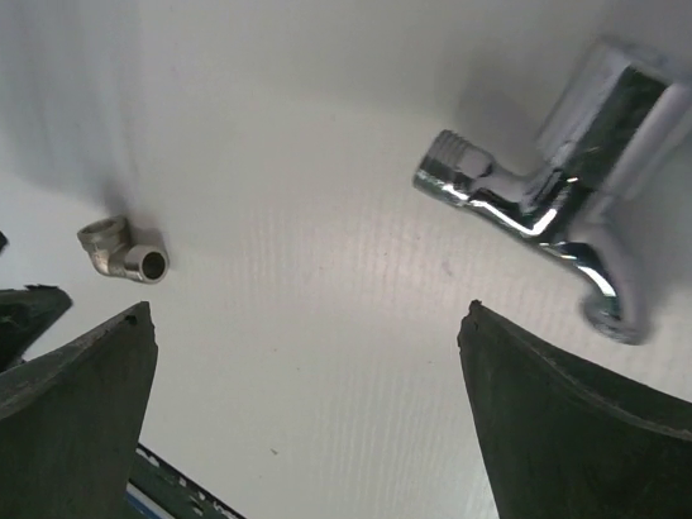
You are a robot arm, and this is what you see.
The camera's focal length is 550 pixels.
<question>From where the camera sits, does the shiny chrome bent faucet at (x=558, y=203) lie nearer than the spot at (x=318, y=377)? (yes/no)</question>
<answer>yes</answer>
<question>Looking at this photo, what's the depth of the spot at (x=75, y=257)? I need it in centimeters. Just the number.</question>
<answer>33.8</answer>
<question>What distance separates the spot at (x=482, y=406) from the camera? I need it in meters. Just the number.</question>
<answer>0.133</answer>
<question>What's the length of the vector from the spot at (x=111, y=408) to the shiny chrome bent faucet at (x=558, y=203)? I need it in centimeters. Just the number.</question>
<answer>11.7</answer>
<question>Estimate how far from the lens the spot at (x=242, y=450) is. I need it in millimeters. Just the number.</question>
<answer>305</answer>
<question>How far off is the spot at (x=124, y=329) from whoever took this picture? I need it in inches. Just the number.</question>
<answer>4.7</answer>
